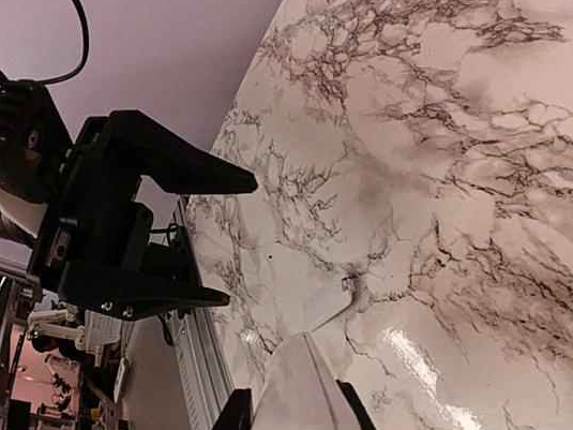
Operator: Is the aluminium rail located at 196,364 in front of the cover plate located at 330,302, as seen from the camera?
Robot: No
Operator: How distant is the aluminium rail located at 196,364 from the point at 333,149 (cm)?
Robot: ~32.4 cm
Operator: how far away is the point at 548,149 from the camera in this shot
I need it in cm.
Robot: ~15.2 cm
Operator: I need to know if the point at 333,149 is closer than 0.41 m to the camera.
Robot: Yes
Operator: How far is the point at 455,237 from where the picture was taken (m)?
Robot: ~0.191 m
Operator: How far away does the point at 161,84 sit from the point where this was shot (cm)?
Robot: ~63.7 cm
